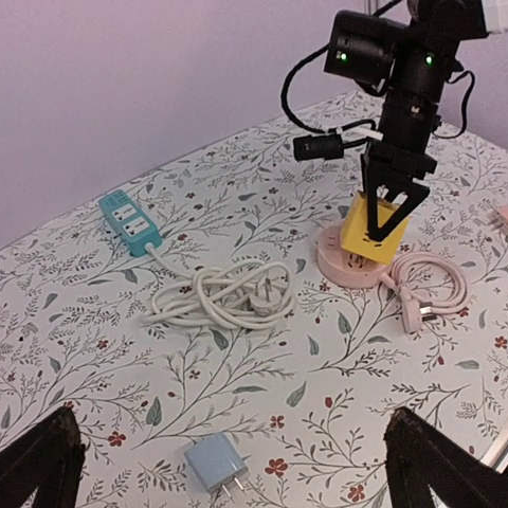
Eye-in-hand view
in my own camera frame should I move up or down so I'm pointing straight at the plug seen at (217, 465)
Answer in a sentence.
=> In the wrist camera frame, the gripper points at the plug seen at (217, 465) by going down.
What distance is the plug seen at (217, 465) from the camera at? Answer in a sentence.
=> By my estimate, the plug seen at (217, 465) is 0.273 m from the camera.
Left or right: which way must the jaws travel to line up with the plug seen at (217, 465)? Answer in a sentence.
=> For alignment with the plug seen at (217, 465), the direction of travel is left.
